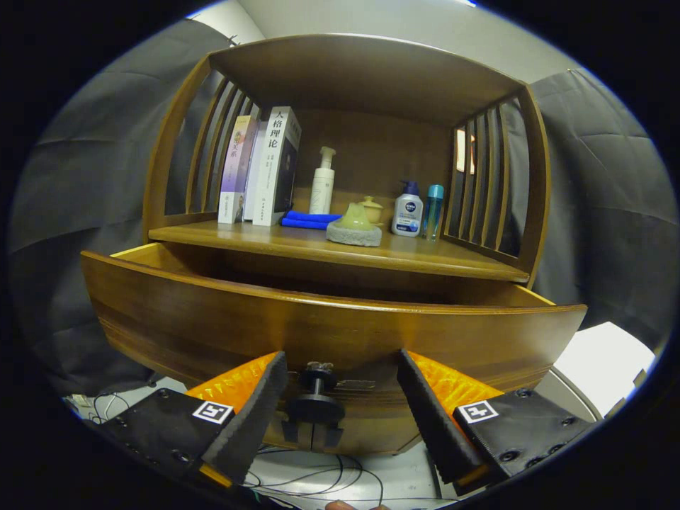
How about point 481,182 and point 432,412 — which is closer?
point 432,412

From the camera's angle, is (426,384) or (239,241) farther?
(239,241)

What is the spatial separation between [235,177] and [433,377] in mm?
416

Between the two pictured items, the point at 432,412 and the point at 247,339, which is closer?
the point at 432,412

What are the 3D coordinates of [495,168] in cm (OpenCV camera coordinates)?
(30.0, -19.9, 34.9)

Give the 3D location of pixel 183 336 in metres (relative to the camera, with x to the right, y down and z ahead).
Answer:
(-0.124, 0.071, 0.141)

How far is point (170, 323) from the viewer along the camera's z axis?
0.139 meters

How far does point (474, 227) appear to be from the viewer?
0.426 metres

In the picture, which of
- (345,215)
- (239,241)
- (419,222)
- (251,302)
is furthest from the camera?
(419,222)

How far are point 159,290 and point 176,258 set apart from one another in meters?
0.181

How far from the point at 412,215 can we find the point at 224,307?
0.439m

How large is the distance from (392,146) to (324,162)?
0.678 feet

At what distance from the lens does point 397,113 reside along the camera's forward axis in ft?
1.606

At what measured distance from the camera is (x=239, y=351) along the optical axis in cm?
14.1

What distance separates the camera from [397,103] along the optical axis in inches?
16.84

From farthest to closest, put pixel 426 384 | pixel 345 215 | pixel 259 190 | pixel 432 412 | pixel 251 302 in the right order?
pixel 259 190 → pixel 345 215 → pixel 251 302 → pixel 426 384 → pixel 432 412

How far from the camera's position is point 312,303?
133 mm

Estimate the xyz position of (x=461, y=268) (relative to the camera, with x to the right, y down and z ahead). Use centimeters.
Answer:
(13.8, 1.7, 23.8)

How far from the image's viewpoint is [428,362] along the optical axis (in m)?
0.118

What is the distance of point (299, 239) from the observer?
287mm

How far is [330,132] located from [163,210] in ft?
1.491

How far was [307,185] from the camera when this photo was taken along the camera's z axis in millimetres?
553

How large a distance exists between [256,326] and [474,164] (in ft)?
1.753
